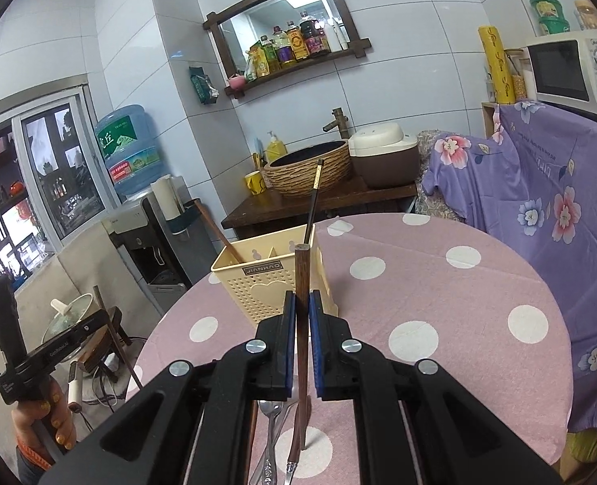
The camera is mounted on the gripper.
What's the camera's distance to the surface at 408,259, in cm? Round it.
That's 44 centimeters.
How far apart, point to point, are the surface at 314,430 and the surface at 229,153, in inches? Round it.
It's about 46 inches.
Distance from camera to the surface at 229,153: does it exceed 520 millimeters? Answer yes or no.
yes
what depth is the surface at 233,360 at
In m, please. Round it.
Approximately 0.07 meters.
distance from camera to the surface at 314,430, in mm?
Maybe 229 millimeters.
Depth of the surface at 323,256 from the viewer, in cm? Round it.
Maybe 55 centimeters.
